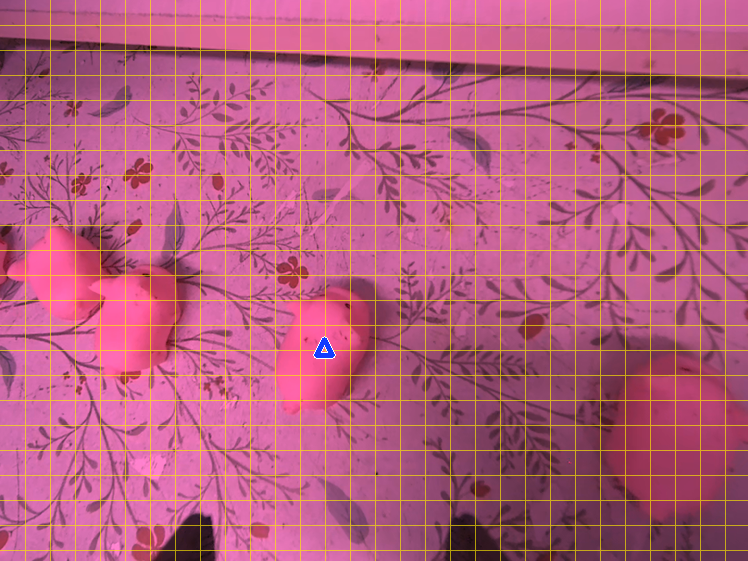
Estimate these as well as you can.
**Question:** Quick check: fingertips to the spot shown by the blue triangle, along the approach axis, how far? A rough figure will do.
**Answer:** 8 centimetres

